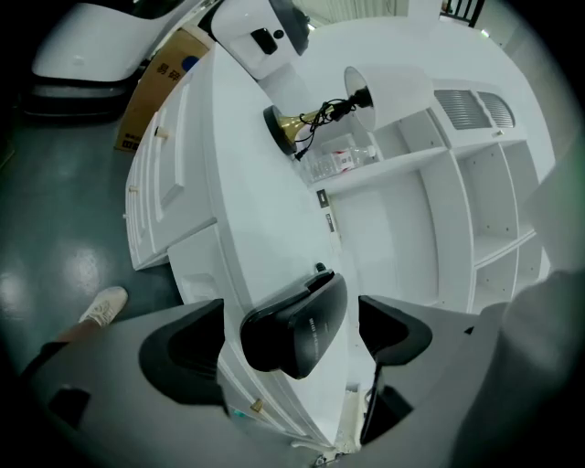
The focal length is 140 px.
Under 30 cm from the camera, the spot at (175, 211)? yes
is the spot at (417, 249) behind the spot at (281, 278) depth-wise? yes
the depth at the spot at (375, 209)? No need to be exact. 54 cm
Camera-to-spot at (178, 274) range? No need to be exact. 15 cm
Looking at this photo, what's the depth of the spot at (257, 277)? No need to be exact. 11 cm
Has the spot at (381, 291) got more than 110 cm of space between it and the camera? no
